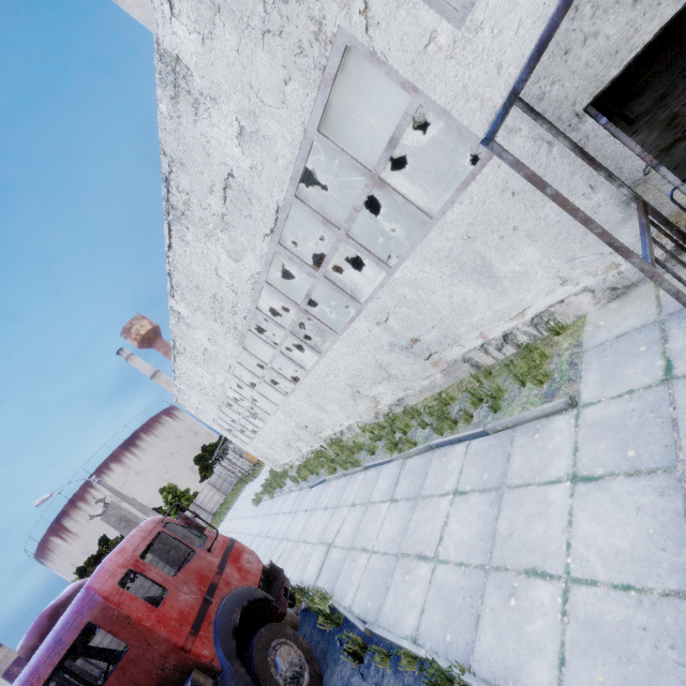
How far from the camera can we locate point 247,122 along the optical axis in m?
5.67

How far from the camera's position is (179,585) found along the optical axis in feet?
16.4

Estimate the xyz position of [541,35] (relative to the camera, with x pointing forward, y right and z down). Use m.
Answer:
(2.42, 1.41, -2.17)

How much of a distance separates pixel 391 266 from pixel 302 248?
15131 millimetres

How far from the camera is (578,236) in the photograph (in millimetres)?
4621

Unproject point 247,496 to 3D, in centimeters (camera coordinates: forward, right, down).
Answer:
(2972, -831, 1333)

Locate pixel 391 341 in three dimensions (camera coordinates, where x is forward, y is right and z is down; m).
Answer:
(7.88, 1.12, -0.04)

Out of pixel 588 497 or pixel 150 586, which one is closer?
pixel 588 497

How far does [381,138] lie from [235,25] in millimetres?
17959

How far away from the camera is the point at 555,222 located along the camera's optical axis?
463 cm

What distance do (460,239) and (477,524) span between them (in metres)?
4.14

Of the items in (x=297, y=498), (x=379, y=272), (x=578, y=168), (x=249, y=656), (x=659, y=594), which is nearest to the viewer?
(x=659, y=594)

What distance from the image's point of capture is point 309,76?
4.75 m

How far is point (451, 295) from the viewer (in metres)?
6.23

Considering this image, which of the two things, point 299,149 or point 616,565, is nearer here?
point 616,565

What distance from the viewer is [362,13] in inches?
158

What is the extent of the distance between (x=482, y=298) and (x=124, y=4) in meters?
35.7

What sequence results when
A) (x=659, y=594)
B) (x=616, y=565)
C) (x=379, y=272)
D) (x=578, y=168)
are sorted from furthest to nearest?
(x=379, y=272) → (x=578, y=168) → (x=616, y=565) → (x=659, y=594)

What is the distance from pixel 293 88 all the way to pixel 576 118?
3.70m

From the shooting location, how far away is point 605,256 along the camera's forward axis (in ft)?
15.3

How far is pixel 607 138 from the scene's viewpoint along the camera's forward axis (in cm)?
381

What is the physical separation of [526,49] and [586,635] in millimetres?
5525

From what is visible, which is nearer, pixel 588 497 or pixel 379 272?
pixel 588 497
